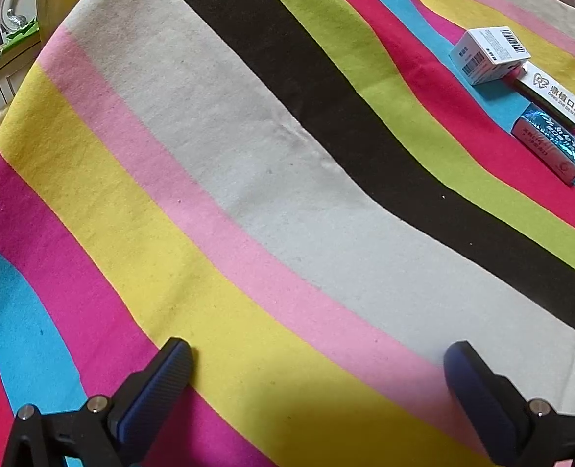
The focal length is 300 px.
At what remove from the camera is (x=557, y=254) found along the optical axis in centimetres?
11.9

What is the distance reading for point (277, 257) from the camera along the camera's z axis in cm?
13.4

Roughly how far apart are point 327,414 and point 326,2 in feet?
0.74

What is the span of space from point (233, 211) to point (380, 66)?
0.13 m

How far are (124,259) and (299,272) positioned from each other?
0.281 feet

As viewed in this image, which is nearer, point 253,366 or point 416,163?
point 253,366

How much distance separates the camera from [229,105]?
0.487ft

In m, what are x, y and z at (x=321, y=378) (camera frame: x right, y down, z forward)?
(0.012, 0.055, 0.106)

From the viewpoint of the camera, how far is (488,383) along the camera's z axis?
0.07 m

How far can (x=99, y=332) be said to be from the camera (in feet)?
0.39

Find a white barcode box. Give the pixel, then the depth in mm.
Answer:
(491, 53), 171 mm

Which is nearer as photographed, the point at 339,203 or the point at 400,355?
the point at 400,355

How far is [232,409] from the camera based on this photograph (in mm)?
101

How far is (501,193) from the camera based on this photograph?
0.492ft

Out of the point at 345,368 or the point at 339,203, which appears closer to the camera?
the point at 345,368

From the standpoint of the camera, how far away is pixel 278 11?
5.73 inches

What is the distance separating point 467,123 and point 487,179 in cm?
5.0

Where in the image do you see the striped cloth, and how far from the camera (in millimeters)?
[314,222], 142 millimeters

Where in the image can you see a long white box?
(555,95)

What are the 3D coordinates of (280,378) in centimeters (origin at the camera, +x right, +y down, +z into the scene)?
(-0.3, 5.5, 10.6)
